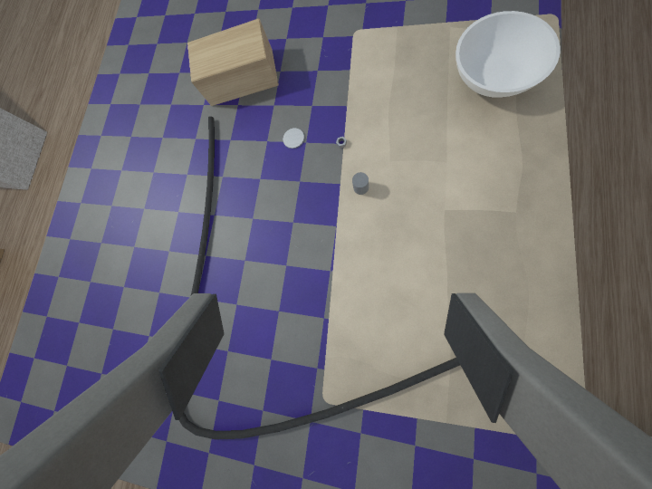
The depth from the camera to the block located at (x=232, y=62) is 28.8 cm.
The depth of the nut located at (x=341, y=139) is 29.0 cm.
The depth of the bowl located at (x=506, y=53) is 27.6 cm.
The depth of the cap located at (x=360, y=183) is 26.0 cm.
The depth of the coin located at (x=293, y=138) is 30.1 cm.
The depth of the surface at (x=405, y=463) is 22.8 cm.
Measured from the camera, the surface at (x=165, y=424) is 26.6 cm away.
